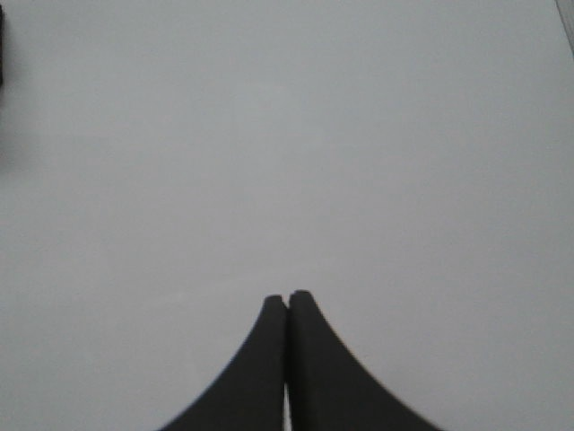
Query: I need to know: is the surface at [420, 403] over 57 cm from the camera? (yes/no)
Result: No.
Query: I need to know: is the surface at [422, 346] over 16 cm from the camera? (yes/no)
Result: Yes.
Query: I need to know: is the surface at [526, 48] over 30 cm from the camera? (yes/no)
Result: Yes.
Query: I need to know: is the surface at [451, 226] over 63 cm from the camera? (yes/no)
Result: No.
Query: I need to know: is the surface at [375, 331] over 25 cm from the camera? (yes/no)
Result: Yes.
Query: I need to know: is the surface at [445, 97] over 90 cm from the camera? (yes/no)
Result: No.
